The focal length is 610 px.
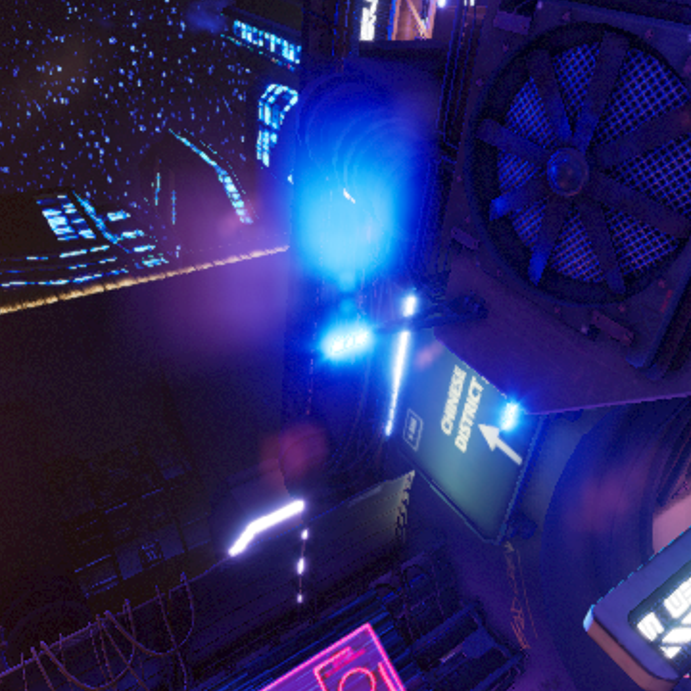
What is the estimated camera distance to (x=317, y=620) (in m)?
20.8

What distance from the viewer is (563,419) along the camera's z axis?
1751 centimetres

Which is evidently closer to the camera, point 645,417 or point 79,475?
point 645,417

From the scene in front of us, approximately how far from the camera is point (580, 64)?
8.04 m

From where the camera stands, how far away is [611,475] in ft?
65.4

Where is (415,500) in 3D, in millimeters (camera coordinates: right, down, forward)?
(2828, 6086, 25236)

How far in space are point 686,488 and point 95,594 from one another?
231ft

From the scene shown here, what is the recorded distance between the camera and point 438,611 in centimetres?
2402

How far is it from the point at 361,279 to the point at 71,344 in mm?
44665

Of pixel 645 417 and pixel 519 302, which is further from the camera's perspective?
pixel 645 417

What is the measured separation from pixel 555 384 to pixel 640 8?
600 cm

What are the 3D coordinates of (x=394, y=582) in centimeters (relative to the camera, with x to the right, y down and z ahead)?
(183, 869, 2363)

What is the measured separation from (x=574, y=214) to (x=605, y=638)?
17.8 feet

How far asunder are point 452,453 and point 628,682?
9195mm

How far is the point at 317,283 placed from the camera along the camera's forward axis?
181 feet

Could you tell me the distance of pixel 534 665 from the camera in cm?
2185

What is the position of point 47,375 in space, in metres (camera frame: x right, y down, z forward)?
(-35.94, 3.30, 74.75)

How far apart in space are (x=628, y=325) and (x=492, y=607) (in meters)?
17.7

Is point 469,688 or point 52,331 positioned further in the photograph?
point 52,331

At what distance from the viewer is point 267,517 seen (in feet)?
179

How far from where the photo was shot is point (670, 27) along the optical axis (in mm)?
6538

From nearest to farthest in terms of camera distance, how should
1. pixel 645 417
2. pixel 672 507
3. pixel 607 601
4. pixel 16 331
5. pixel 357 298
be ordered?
pixel 607 601 → pixel 645 417 → pixel 672 507 → pixel 357 298 → pixel 16 331

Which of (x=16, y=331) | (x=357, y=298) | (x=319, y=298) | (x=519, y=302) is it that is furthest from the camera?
(x=16, y=331)
